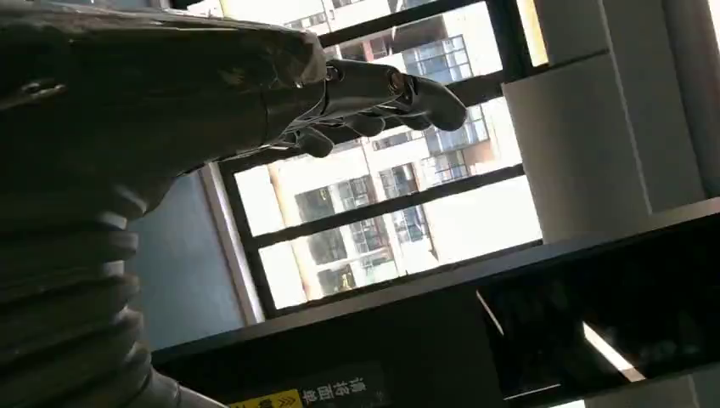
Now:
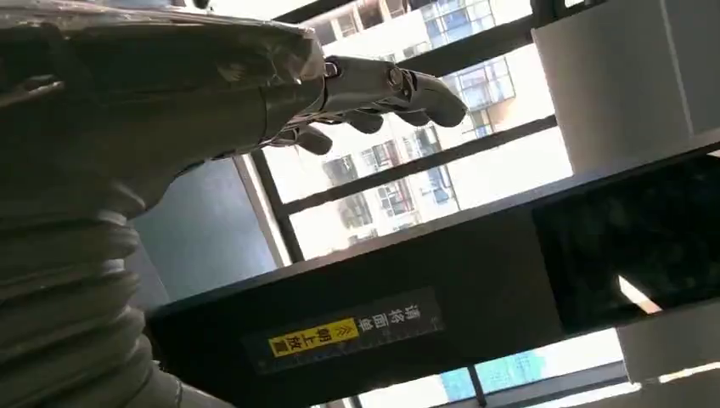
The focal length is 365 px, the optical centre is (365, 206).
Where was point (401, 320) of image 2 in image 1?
[346, 392]
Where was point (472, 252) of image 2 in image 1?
[419, 328]
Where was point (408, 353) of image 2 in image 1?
out of view
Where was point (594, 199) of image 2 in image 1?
[536, 281]
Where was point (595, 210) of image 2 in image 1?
[537, 292]
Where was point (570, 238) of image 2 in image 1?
[513, 318]
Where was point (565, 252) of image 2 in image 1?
[509, 331]
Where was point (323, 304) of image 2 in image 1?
[268, 373]
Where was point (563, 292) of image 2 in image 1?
[507, 371]
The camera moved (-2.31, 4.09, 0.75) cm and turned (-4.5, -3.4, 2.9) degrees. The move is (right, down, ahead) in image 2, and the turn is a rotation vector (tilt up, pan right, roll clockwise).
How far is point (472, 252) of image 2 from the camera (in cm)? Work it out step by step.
Match in image 1: (419, 328)
Lens distortion: small
With the camera's turn undone = (419, 328) rotated by (4.5, 3.4, -2.9) degrees = (445, 295)
Shift in y = 295 - 252 = 43 px
Pixels from centre = 295 - 206 = 89 px
Depth = (focal length × move down - pixels from centre × move ahead) / shift = (365 × 4.09 - 89 × 0.75) / 43 = (1492.85 - 66.75) / 43 = 1426.1 / 43 = 33.2 cm
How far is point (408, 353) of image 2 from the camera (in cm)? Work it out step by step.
Match in image 1: out of view, so can't triangulate
Estimated depth ≈ 36.6 cm
